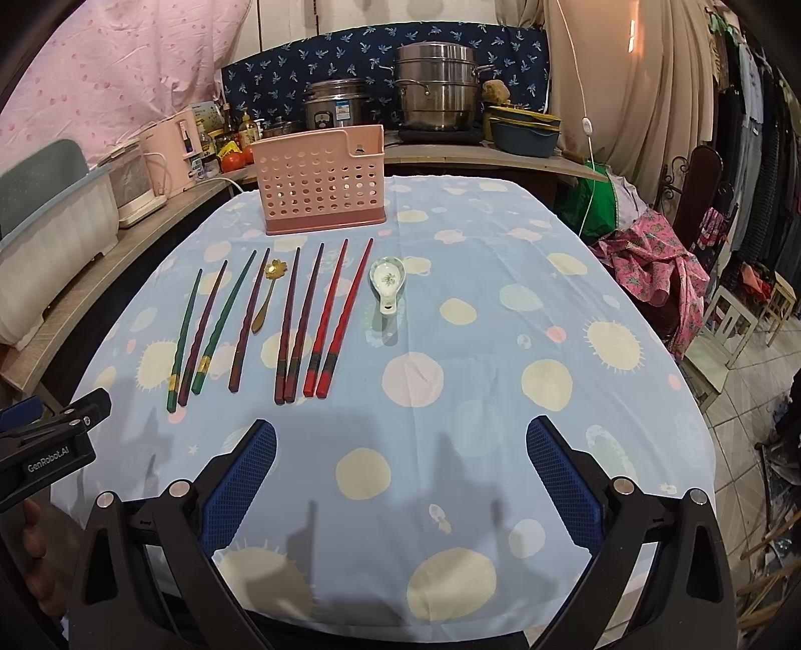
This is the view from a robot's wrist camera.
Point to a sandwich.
This image doesn't seem to have a sandwich in it.
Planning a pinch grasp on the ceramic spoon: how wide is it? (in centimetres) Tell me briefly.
My estimate is 3.4cm.
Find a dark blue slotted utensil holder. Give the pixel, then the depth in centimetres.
The camera can't see the dark blue slotted utensil holder from here.
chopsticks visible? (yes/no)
Yes.
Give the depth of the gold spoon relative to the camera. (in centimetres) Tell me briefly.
Somewhere near 31.1cm.
